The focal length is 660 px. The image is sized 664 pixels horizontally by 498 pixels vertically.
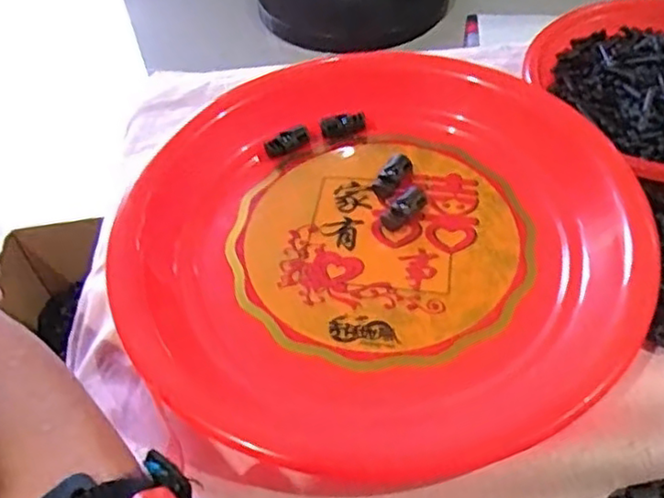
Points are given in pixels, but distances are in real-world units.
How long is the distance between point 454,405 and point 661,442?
8.5cm

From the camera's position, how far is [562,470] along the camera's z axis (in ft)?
0.868

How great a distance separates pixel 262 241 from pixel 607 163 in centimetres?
18.5

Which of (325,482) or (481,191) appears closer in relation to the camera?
(325,482)

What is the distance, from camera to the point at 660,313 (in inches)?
11.70

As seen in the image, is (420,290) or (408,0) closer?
(420,290)

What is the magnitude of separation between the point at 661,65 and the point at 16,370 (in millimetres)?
375

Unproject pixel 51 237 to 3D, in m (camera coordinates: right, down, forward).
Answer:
(-0.335, -0.013, 0.805)

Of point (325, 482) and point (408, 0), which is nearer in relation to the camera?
point (325, 482)

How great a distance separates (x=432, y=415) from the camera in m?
0.285

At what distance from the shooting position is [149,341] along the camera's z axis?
0.315 meters

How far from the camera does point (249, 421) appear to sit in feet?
0.933

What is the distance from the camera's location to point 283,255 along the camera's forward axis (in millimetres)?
343

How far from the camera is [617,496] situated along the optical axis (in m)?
0.256

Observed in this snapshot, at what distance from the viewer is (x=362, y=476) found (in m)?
0.271

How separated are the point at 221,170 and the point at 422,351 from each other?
6.28 inches

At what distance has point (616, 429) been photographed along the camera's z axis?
27.2 cm

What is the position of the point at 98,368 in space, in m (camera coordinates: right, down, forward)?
(-0.109, 0.056, 0.315)

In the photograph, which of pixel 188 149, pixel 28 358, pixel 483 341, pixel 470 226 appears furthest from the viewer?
pixel 188 149

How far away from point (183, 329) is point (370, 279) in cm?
9.4

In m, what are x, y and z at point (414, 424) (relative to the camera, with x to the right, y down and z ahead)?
(0.035, 0.075, 0.282)

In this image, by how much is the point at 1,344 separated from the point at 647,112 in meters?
0.344

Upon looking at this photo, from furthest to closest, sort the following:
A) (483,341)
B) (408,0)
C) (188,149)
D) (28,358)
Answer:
(408,0) > (188,149) > (483,341) > (28,358)
